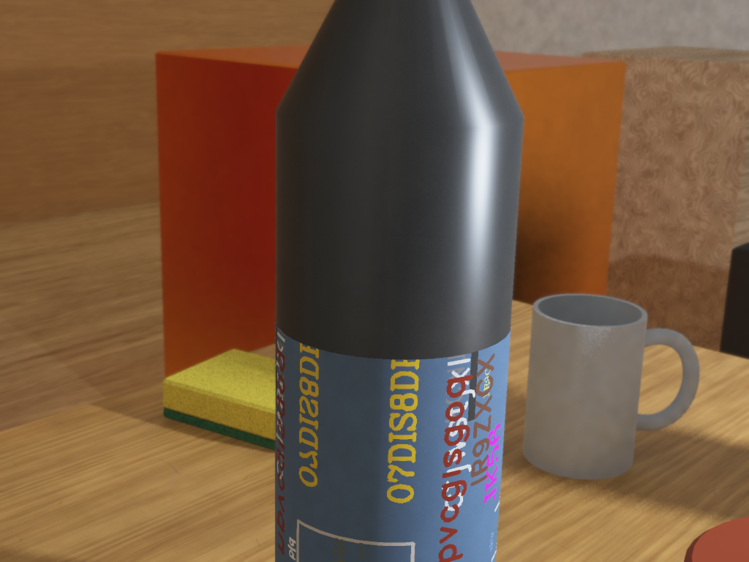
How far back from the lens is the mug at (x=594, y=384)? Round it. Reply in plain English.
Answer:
Its depth is about 61 centimetres.
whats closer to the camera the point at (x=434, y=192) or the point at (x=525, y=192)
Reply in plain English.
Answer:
That's the point at (x=434, y=192).
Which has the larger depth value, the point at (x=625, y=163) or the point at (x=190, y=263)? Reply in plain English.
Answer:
The point at (x=625, y=163) sits farther back.
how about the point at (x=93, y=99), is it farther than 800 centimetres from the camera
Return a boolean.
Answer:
False
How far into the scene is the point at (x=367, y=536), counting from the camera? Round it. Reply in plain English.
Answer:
Close to 38 centimetres.
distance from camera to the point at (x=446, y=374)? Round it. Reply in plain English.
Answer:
Approximately 36 centimetres.
